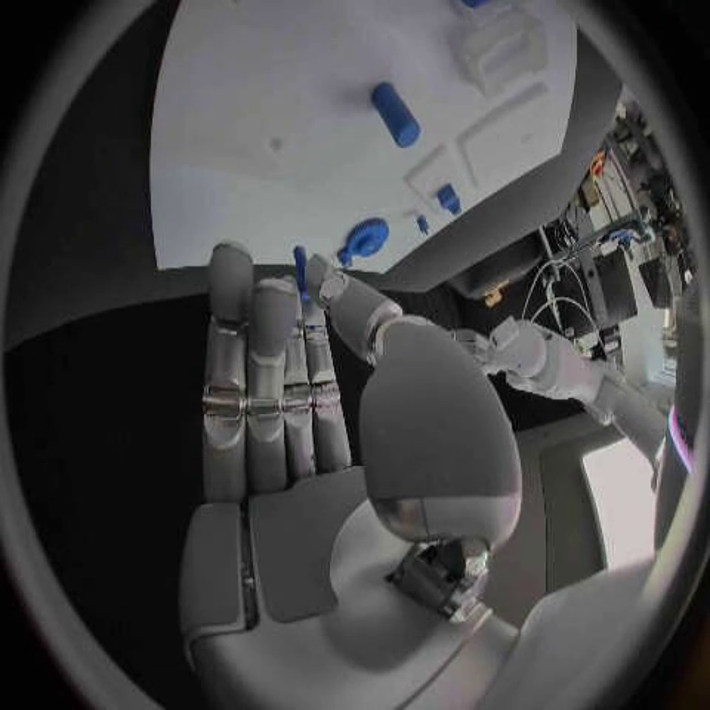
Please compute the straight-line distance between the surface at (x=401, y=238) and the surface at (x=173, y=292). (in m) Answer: 0.344
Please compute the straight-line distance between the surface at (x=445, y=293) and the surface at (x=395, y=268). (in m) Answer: 2.181
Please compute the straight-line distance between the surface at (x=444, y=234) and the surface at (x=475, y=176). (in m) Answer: 0.164
